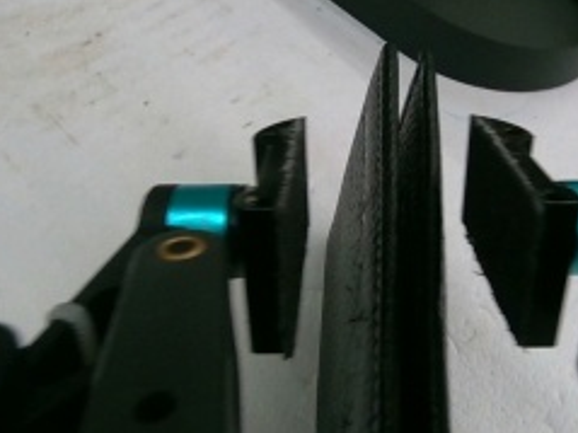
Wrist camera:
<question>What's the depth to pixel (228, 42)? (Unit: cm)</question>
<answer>25.6 centimeters.</answer>
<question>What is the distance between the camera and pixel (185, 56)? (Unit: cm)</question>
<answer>24.9 centimeters.</answer>
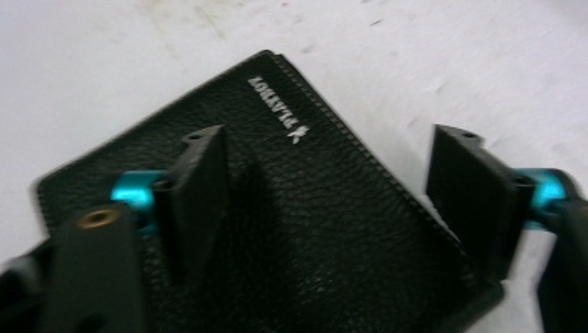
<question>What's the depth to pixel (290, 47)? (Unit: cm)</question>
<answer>14.3 centimeters.</answer>
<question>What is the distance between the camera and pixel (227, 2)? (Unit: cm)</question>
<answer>16.2 centimeters.</answer>
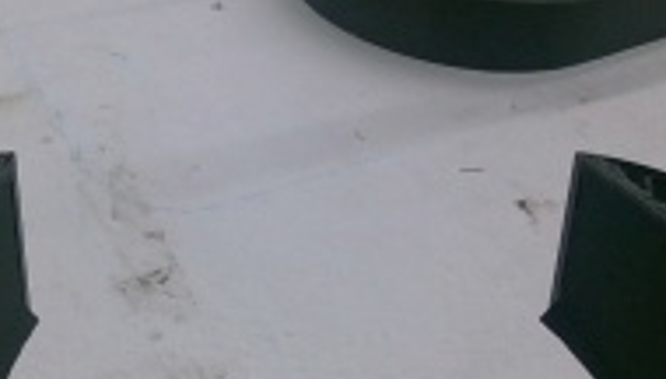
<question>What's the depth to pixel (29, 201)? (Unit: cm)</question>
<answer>21.5 centimeters.</answer>
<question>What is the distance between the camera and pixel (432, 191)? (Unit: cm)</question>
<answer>24.7 centimeters.</answer>
